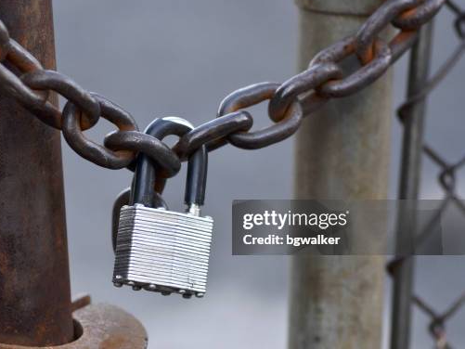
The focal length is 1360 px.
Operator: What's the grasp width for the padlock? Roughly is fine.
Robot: Around 4 cm.
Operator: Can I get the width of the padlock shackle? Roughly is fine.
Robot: Around 3 cm.
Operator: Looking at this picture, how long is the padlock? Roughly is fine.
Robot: Around 7 cm.
